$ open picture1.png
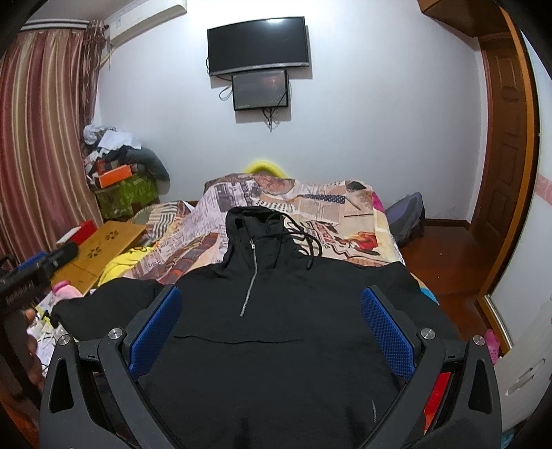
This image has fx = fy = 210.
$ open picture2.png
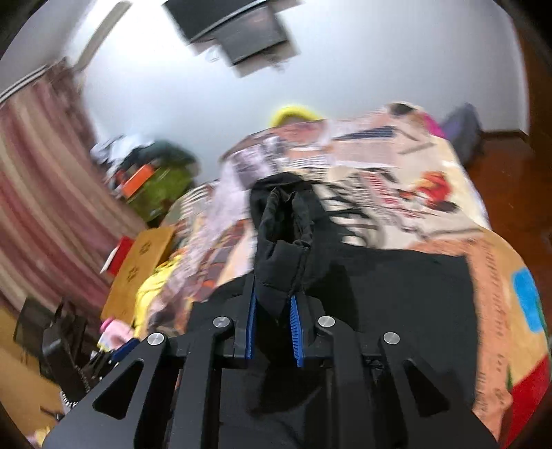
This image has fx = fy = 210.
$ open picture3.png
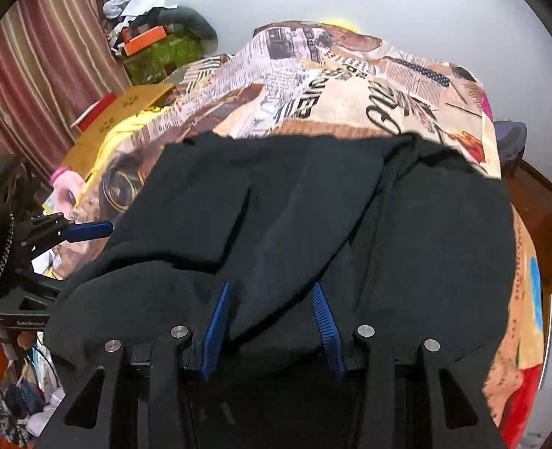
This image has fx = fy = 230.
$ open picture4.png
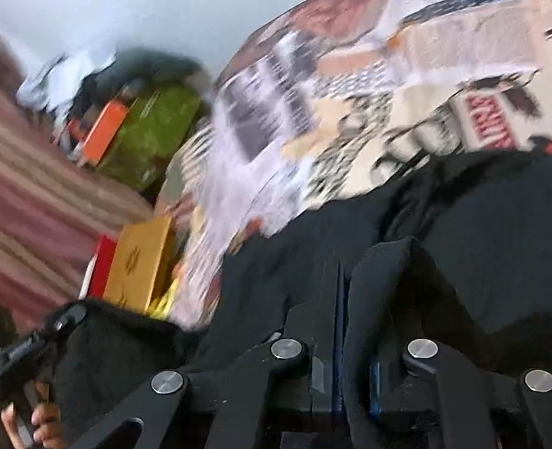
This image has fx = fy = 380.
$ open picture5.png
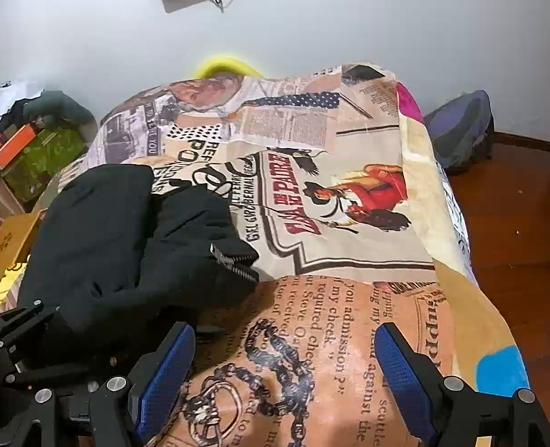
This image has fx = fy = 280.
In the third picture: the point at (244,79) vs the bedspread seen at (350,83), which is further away the point at (244,79)
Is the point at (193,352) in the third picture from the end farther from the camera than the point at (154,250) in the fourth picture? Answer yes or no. no
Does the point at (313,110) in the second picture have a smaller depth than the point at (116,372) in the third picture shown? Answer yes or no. no
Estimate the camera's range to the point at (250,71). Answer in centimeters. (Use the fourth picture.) 63.1 centimeters
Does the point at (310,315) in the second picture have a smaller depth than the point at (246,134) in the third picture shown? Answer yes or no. yes
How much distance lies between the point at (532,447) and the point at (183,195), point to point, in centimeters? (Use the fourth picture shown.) 114.1 centimeters
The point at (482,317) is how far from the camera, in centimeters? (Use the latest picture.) 20.4 centimeters
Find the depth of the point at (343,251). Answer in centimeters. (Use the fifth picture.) 24.8 centimeters
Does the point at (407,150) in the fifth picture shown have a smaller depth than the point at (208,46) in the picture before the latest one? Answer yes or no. yes
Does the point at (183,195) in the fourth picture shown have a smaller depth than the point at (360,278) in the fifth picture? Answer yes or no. no
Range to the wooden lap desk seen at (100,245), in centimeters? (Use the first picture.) 73.2 centimeters
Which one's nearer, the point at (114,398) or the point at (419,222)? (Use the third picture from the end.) the point at (114,398)
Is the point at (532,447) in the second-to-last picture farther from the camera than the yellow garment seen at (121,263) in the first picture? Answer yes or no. no
